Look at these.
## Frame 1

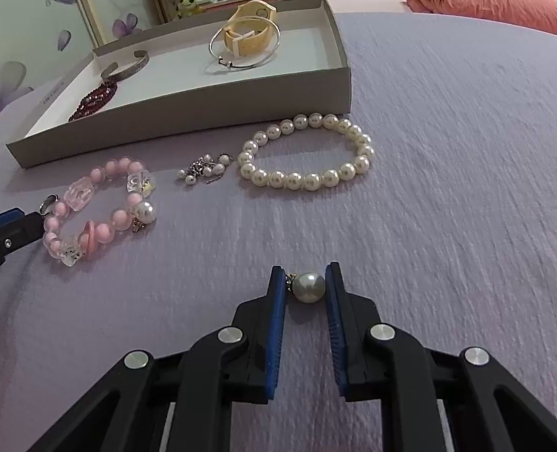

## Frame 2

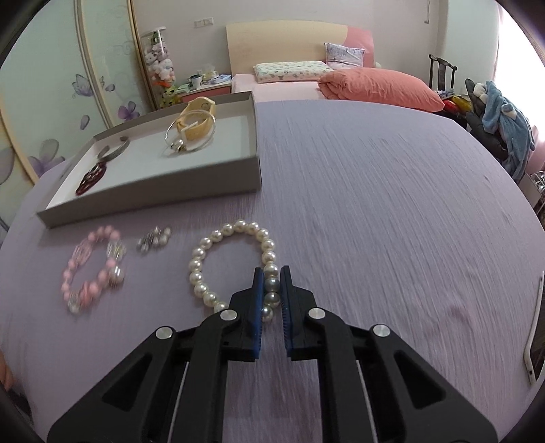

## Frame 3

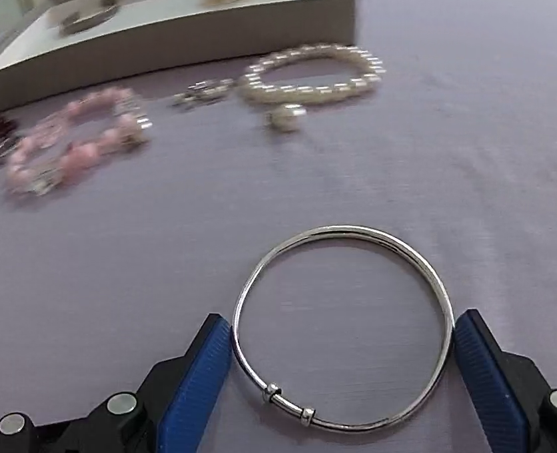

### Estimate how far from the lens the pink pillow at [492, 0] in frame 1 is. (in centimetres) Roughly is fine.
66 centimetres

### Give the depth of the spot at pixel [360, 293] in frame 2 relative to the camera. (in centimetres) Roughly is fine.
12 centimetres

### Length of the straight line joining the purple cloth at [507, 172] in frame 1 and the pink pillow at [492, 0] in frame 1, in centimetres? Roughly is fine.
108 centimetres

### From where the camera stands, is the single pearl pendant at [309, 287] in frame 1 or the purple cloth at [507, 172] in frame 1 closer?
the single pearl pendant

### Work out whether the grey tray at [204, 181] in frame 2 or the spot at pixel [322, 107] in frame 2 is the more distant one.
the spot at pixel [322, 107] in frame 2

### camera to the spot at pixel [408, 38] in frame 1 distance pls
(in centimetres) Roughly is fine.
26 centimetres

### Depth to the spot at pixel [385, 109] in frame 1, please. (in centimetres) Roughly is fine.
19 centimetres

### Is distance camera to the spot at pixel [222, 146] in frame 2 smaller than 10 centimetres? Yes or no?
no

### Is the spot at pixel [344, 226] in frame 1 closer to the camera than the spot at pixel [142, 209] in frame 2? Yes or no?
yes

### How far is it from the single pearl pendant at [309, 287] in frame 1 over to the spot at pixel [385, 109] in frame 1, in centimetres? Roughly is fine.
14 centimetres

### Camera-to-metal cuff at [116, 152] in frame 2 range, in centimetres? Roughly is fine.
25 centimetres

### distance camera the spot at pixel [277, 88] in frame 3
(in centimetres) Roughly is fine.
20 centimetres

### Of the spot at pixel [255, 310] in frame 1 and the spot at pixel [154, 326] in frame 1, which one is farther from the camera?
the spot at pixel [154, 326] in frame 1

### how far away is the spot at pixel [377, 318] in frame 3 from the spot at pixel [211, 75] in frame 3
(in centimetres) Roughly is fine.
18 centimetres

